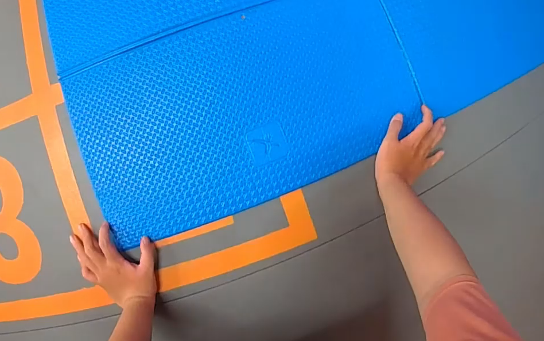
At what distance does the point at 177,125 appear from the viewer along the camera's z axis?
0.571m

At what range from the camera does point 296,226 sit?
617 millimetres

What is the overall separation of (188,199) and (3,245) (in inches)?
15.64

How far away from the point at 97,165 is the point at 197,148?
179mm

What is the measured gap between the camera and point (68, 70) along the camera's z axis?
529 mm

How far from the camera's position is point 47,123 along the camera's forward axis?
0.539 meters

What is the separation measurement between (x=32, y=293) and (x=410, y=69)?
91.3 cm

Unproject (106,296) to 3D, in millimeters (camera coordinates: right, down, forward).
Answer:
(-292, 243, 567)

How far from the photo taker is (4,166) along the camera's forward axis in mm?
527

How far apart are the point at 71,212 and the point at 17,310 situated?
0.853ft

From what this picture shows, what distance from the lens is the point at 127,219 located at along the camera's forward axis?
1.865 ft

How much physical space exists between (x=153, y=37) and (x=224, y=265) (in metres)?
0.416

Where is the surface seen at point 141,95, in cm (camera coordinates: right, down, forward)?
(-22.0, -12.2, 55.6)

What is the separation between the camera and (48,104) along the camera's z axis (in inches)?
21.08

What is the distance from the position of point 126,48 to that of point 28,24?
22.6cm

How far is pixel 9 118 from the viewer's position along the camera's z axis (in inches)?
20.79

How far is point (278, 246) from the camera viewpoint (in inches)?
24.26

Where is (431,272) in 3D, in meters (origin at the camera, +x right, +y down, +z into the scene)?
(0.191, 0.129, 0.384)
